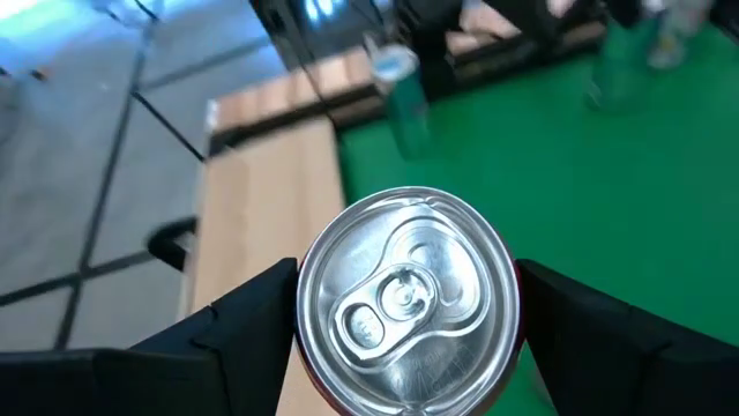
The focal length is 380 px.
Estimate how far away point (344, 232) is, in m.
0.100
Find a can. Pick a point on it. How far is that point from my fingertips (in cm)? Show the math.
Where the fingertips would meet: at (407, 277), depth ≈ 11.0 cm
Can: at (409, 307), depth ≈ 9.1 cm
Ahead = object depth − fingertip depth = 9.1 − 11.0 = -1.9 cm
Right of the fingertips ≈ -0.1 cm
Down from the fingertips ≈ 0.4 cm
Distance = √(ahead² + right² + down²) = √((-1.9)² + (-0.1)² + 0.4²) = 1.9 cm
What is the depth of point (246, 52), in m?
2.221
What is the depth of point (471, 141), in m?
0.499
